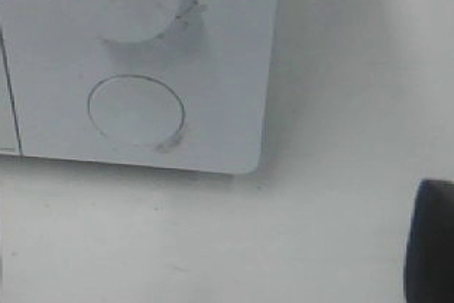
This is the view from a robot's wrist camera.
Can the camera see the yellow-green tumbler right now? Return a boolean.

false

